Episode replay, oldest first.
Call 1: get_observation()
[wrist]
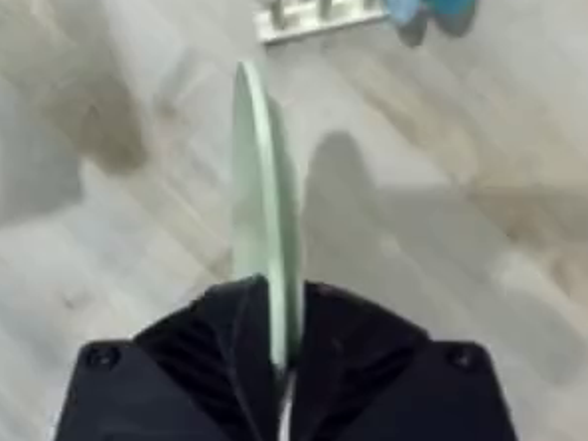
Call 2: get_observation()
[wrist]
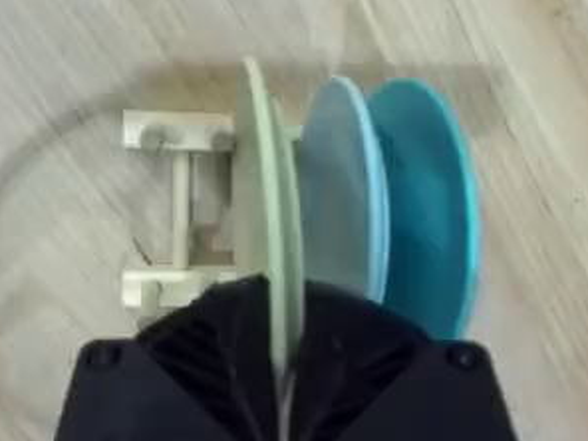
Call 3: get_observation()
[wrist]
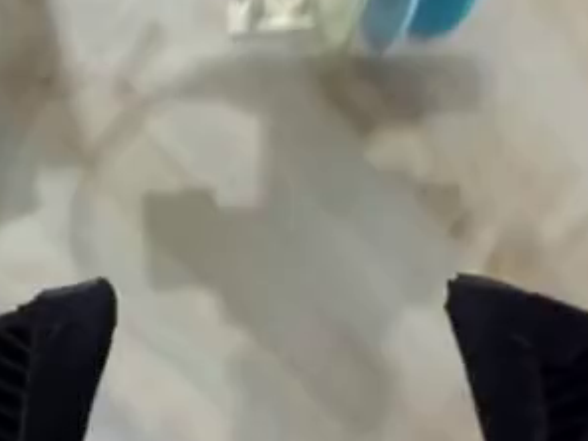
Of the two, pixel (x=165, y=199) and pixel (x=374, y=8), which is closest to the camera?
pixel (x=374, y=8)
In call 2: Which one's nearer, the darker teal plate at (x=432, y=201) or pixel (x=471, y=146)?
the darker teal plate at (x=432, y=201)
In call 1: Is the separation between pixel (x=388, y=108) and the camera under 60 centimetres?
yes
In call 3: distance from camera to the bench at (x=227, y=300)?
45.0 centimetres
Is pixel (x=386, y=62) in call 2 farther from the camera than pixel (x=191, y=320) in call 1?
yes
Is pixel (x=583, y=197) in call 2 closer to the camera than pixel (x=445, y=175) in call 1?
yes
